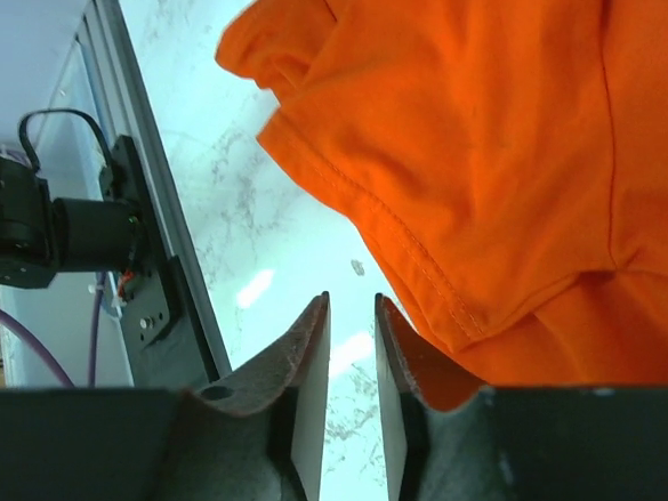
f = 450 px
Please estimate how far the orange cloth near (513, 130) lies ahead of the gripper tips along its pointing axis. Around 5.7 centimetres to go.
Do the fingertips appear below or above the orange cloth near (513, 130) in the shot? In the shot, the fingertips are below the orange cloth near (513, 130).
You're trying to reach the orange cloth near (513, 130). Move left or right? Confirmed: right.
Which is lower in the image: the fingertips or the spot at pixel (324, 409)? The spot at pixel (324, 409) is lower in the image.
